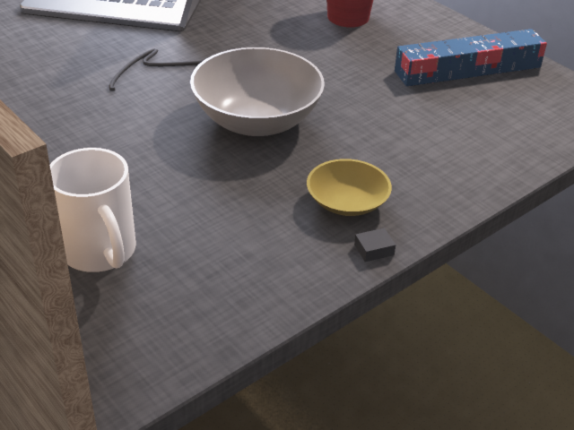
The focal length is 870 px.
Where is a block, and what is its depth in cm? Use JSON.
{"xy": [375, 245], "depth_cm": 84.9}
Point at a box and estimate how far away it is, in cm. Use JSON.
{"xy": [469, 56], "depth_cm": 109.8}
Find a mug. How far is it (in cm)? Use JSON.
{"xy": [94, 210], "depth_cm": 78.0}
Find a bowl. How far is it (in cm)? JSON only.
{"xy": [256, 90], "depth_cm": 106.2}
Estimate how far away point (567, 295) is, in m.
1.683
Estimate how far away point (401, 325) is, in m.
1.786
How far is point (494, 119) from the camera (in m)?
1.049
